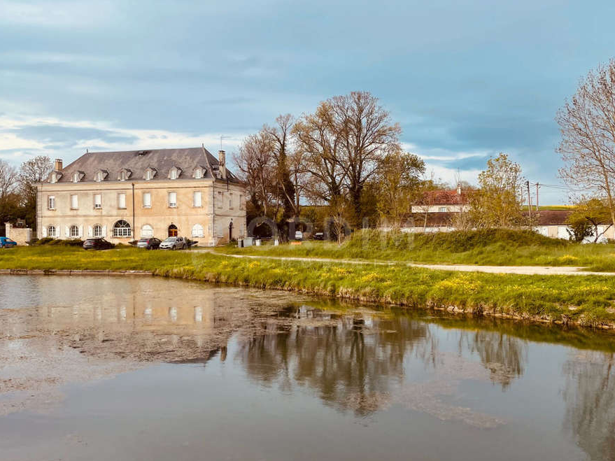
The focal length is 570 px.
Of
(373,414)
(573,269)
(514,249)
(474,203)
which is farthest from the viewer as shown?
(474,203)

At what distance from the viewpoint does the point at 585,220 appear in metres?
43.6

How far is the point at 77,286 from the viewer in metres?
23.4

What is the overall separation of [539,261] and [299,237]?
35.9 metres

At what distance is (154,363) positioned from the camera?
1016cm

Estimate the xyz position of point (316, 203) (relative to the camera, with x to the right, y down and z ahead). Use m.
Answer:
(0.72, -2.22, 46.20)

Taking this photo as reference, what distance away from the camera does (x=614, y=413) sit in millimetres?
7773

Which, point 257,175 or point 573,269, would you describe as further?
point 257,175

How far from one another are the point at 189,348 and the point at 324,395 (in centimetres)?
396

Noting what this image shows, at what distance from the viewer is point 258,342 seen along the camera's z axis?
12.0 m

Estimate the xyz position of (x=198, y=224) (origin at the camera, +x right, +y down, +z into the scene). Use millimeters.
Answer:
(-9949, -511, 51292)

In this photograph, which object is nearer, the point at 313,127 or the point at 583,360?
the point at 583,360

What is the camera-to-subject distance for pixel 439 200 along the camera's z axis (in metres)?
76.6

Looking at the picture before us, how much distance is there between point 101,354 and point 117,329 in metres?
2.79

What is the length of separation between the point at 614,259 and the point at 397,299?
8052 millimetres

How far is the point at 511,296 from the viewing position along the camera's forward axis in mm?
15173

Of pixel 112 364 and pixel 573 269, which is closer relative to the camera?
pixel 112 364

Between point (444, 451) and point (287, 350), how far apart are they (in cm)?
526

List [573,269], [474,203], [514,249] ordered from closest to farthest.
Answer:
[573,269], [514,249], [474,203]

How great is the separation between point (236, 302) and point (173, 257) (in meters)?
16.8

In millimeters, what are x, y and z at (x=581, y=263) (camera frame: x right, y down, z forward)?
(9886, 1189, 20856)

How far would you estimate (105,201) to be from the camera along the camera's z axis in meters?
52.6

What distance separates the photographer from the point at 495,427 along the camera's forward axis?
715cm
